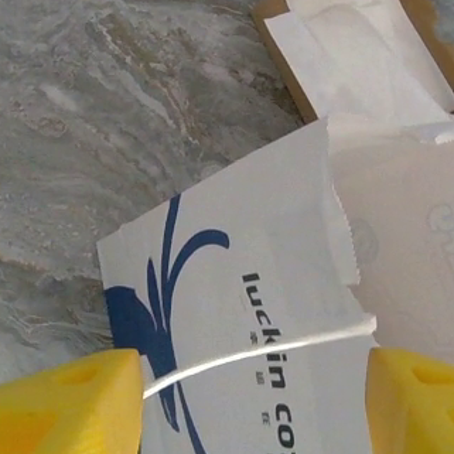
[request] What advance is still needed to bring the fingertips level with the bag near (243, 262), in inches? A rough figure will do. Tell me briefly.
[reply] 5 inches.
